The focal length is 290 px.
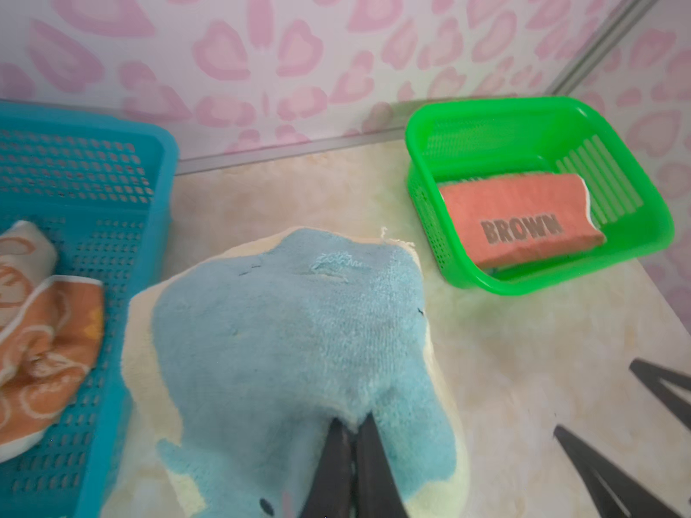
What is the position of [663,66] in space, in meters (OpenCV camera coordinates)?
(0.524, -0.296, 0.462)

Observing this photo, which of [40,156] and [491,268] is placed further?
[491,268]

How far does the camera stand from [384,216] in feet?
1.430

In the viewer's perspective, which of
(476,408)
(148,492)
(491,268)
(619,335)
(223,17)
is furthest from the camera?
(619,335)

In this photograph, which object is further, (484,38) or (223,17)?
(484,38)

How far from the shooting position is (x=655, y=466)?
0.371 meters

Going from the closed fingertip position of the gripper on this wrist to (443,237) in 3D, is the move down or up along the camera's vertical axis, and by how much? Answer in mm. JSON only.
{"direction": "up", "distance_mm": 75}

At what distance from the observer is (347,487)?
6.3 centimetres

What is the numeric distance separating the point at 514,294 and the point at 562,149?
0.364 metres

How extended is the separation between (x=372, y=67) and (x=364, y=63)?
0.017 meters

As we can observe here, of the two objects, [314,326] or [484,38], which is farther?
[484,38]

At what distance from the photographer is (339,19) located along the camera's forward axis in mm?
339

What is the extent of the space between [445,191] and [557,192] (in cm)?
19.7

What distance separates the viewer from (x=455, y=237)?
326 millimetres

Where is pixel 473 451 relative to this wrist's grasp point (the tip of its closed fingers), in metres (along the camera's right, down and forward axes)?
(0.150, 0.161, 0.243)

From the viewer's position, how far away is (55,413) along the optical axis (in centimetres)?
27.0

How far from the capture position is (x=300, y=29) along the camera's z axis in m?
0.334

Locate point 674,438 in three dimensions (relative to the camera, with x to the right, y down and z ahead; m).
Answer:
(0.458, 0.233, 0.391)

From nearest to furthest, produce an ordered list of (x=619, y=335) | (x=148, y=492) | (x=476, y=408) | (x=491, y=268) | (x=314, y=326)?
1. (x=314, y=326)
2. (x=148, y=492)
3. (x=476, y=408)
4. (x=491, y=268)
5. (x=619, y=335)

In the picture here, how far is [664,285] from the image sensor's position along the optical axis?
0.529 m

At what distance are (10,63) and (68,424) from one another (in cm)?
31.7

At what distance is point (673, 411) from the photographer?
241mm

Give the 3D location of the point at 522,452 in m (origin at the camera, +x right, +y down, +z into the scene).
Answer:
(0.216, 0.220, 0.347)

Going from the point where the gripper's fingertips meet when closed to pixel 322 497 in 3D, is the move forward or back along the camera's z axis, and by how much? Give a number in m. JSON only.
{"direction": "back", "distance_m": 0.034}

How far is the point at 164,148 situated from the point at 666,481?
27.79 inches

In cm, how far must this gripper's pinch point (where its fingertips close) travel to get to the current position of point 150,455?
29.5

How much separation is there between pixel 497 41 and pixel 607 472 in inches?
20.66
